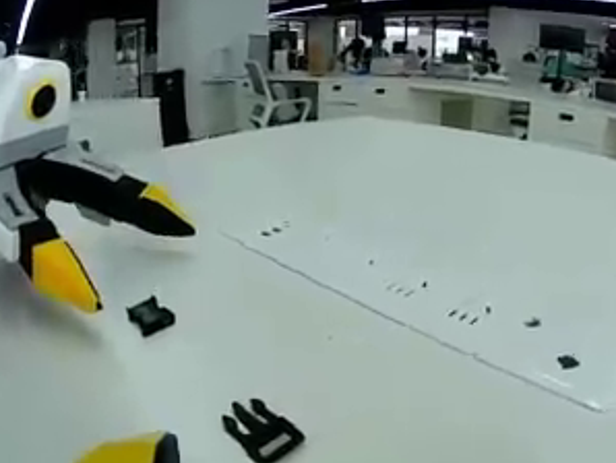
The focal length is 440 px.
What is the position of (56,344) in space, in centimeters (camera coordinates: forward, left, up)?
(21.3, 14.6, -5.9)

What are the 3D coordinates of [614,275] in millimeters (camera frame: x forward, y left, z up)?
(238, -202, -28)

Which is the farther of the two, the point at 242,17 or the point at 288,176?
the point at 242,17

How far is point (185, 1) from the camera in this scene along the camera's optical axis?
4.20 metres

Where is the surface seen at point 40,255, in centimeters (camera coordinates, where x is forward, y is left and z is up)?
(20.5, 14.7, -1.0)

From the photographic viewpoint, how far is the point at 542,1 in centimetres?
407.5

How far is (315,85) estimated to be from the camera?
3.28 m

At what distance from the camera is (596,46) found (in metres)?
3.81

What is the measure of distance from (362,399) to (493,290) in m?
0.12

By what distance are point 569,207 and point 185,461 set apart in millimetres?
388

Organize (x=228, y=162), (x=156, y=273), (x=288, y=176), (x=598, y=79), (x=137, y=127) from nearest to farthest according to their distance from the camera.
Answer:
(x=156, y=273) → (x=288, y=176) → (x=228, y=162) → (x=137, y=127) → (x=598, y=79)

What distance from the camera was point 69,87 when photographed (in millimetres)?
267

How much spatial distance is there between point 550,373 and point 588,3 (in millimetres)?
5612

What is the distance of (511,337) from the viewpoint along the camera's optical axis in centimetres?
19.3

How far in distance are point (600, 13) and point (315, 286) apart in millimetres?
5683

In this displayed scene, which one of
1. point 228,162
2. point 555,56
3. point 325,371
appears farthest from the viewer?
point 555,56

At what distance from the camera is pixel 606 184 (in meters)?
0.44

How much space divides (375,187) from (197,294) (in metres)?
0.24

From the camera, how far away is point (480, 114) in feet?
9.11

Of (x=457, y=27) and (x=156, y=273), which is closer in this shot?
(x=156, y=273)

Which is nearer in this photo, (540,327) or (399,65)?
(540,327)

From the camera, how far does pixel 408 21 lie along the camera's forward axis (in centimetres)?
476.7

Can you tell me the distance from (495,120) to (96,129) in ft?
8.11
